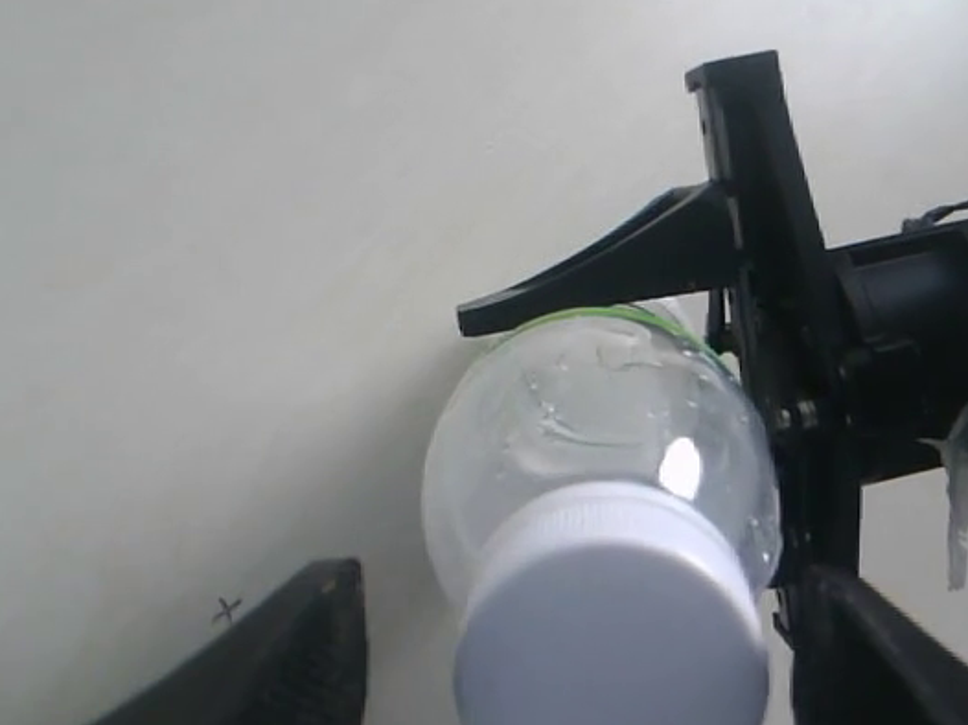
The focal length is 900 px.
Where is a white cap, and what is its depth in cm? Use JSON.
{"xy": [611, 668], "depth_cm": 10.6}
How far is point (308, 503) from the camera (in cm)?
30.1
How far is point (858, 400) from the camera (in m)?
0.218
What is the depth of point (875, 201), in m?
0.425
